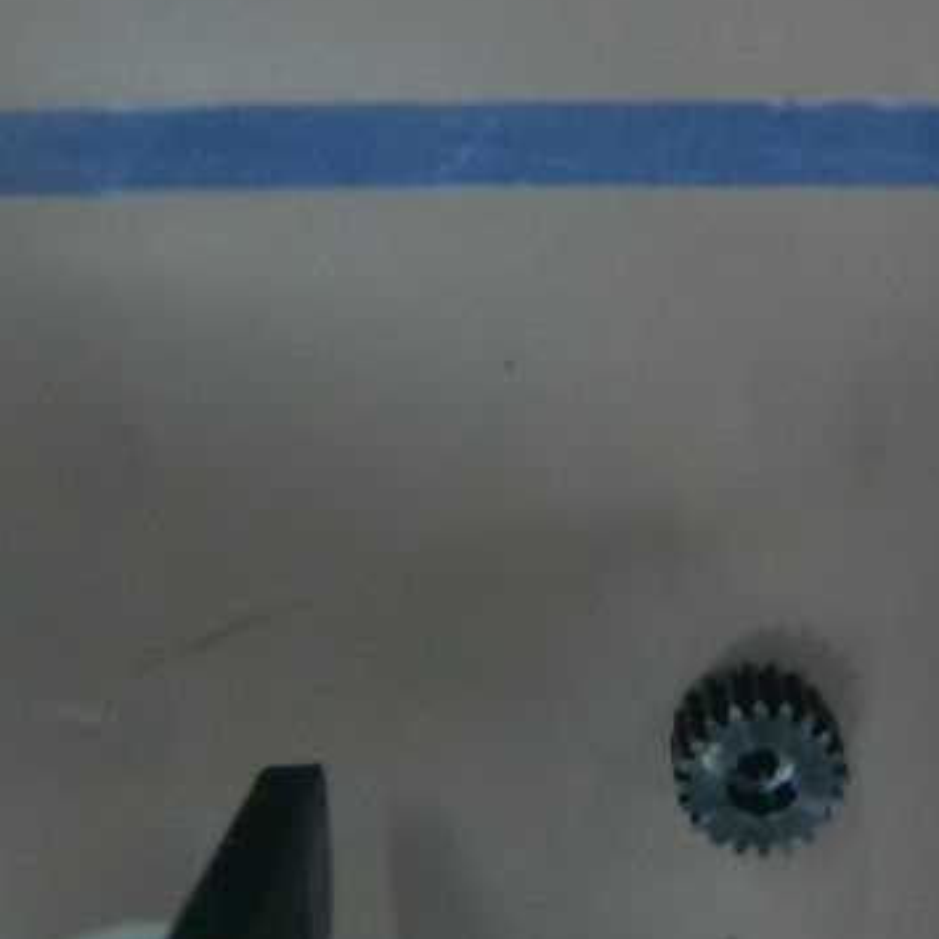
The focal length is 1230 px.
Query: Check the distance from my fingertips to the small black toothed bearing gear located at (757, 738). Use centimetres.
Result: 1.2 centimetres
